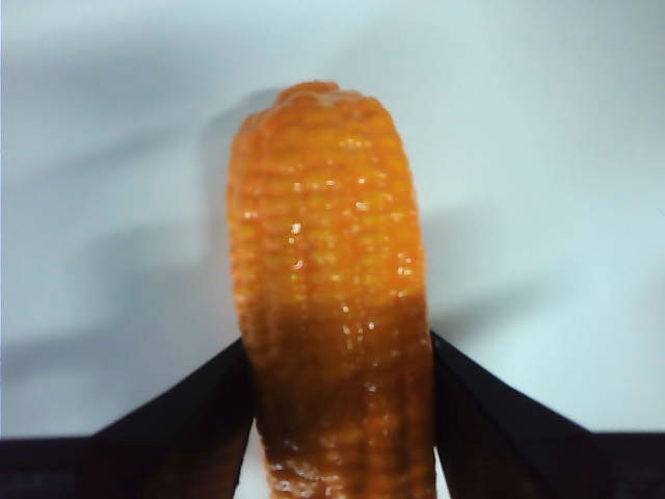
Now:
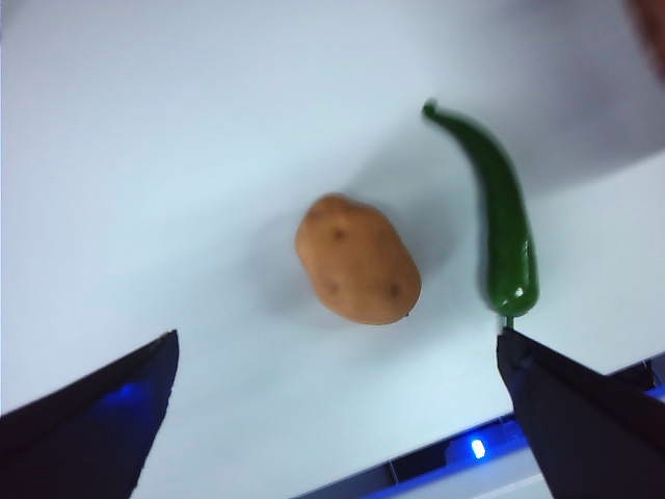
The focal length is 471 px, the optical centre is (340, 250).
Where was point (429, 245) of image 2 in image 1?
out of view
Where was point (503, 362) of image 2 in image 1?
on the gripper
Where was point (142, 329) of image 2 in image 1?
out of view
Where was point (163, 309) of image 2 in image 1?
out of view
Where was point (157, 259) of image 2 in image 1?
out of view
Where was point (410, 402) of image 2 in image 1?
out of view
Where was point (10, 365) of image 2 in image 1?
out of view
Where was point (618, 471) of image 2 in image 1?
on the gripper
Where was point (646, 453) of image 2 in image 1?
on the gripper
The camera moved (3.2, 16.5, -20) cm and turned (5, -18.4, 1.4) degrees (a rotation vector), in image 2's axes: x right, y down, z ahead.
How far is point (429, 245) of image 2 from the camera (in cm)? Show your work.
In image 1: out of view, so can't triangulate
Estimated depth ≈ 32.1 cm
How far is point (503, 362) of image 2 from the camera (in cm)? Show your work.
In image 1: it moves with the camera, so can't triangulate
Estimated depth ≈ 10.8 cm
